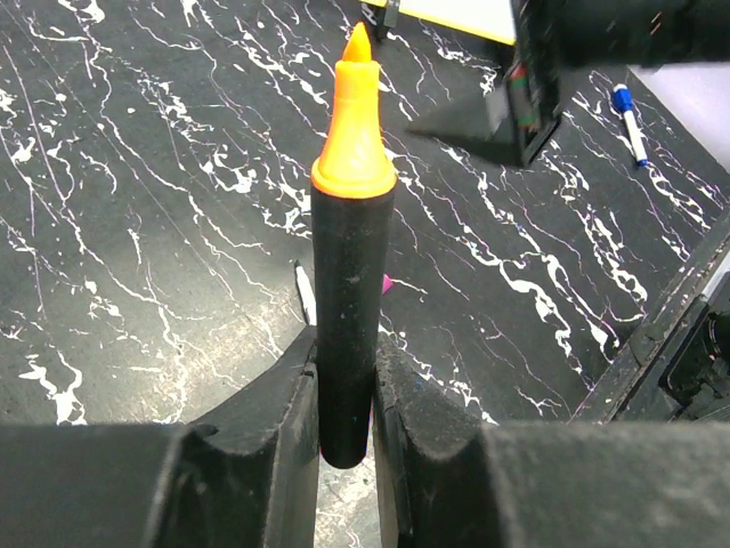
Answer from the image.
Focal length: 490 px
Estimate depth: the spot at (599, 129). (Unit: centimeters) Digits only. 56.8
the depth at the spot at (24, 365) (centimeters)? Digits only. 28.9
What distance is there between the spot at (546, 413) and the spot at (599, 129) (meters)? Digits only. 0.346
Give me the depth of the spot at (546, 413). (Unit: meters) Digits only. 0.402
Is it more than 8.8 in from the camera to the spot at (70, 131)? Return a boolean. true
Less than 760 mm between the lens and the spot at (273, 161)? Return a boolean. true
